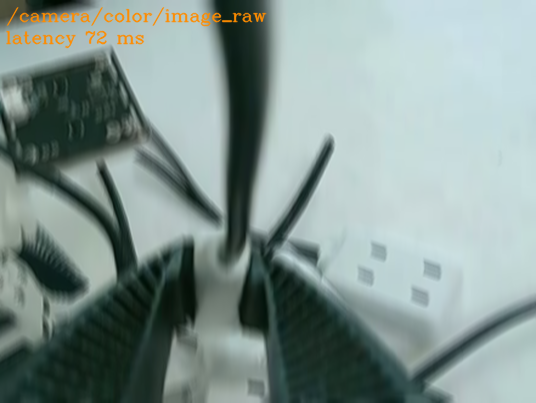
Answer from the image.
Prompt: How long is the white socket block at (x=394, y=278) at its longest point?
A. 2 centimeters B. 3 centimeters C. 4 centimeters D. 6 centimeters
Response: D.

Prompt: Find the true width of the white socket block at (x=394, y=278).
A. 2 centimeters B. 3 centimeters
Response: B.

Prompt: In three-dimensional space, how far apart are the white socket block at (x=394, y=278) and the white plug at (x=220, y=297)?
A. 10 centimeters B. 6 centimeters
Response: A.

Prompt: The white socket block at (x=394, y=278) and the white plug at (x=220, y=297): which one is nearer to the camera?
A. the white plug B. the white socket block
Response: A.

